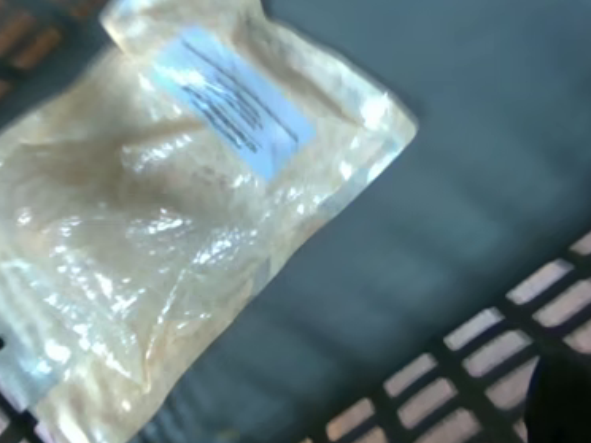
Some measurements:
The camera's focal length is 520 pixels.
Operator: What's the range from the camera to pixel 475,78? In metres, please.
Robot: approximately 0.260 m
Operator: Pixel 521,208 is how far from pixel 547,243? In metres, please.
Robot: approximately 0.020 m
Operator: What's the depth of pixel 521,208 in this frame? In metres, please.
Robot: approximately 0.268 m
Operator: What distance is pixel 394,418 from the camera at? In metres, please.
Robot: approximately 0.233 m
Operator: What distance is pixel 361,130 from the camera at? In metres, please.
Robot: approximately 0.246 m
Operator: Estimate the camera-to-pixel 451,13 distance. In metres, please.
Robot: approximately 0.256 m
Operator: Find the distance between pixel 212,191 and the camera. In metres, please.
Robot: approximately 0.238 m
